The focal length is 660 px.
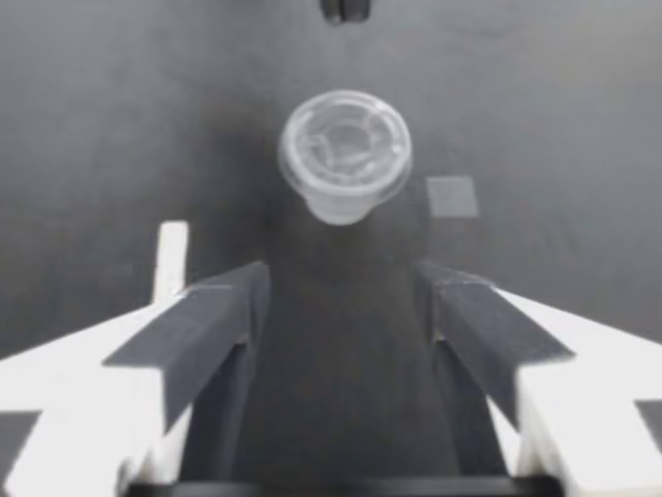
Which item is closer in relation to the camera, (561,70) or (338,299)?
(338,299)

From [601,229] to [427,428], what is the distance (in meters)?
0.104

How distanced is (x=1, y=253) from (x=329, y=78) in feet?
0.457

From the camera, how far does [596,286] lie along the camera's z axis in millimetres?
239

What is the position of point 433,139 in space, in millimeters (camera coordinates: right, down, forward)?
(33, -42, 262)

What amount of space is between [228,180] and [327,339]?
2.80 inches

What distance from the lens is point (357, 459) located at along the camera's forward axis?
0.669 feet

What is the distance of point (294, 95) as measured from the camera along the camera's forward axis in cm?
26.5

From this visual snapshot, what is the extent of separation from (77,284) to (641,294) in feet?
0.650

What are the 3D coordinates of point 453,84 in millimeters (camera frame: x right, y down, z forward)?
(43, -67, 277)

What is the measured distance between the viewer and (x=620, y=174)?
0.863 ft

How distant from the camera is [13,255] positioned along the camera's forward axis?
223 millimetres

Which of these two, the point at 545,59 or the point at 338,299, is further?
the point at 545,59

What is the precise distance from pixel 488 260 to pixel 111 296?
0.132 metres

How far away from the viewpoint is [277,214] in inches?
9.45

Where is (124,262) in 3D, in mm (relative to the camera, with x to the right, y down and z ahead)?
(-78, 6, 226)

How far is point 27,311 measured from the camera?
0.215 metres

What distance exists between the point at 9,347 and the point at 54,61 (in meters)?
0.119

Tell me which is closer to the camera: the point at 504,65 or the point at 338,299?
the point at 338,299

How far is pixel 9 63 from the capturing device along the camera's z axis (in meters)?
0.260

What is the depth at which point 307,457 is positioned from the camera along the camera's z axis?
20.3 cm
